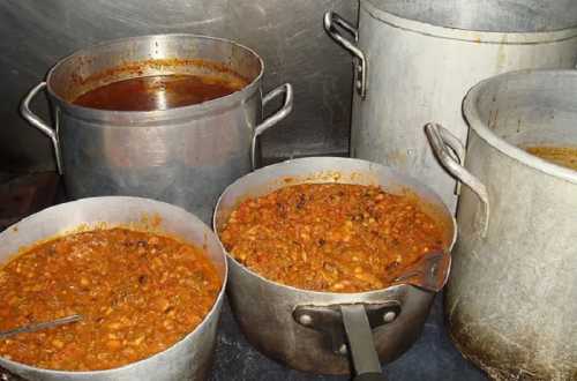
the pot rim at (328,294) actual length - 0.3 metres
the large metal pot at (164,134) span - 0.4 metres
